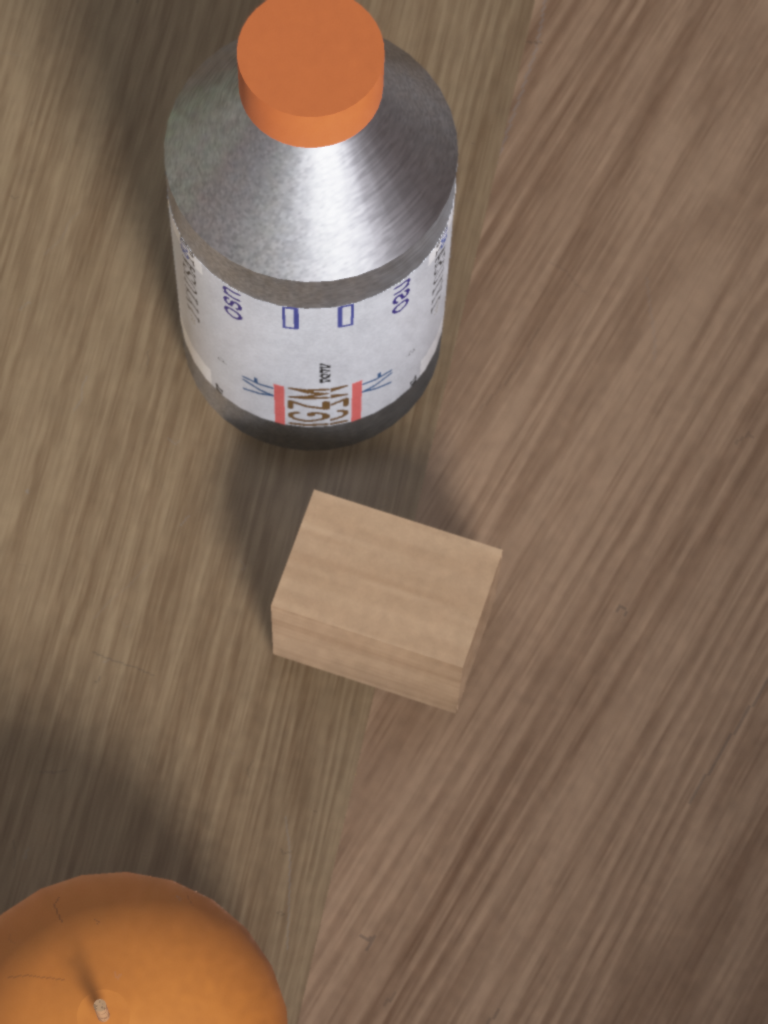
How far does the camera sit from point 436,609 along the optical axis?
65.6cm

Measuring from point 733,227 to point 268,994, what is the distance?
239mm

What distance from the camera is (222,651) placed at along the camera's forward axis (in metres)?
0.687

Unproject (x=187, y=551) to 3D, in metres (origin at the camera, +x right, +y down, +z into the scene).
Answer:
(-0.047, 0.009, 0.696)

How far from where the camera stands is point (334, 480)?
0.703 m

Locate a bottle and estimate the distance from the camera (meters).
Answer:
(311, 225), 0.611 meters

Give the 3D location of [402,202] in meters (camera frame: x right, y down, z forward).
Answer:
(0.004, -0.065, 0.617)

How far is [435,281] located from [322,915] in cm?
14.6

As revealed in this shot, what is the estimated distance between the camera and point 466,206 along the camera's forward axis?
73.1 centimetres

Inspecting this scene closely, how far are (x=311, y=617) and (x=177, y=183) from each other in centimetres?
10.3

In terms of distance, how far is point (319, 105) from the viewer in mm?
588

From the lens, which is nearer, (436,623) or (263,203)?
(263,203)

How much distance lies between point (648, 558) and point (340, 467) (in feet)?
0.253

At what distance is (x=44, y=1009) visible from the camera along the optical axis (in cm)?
58.8

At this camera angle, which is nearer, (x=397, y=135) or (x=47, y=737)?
(x=397, y=135)

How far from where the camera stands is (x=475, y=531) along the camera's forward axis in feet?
2.296

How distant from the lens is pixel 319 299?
2.058ft

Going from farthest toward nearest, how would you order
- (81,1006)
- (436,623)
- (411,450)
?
(411,450) → (436,623) → (81,1006)
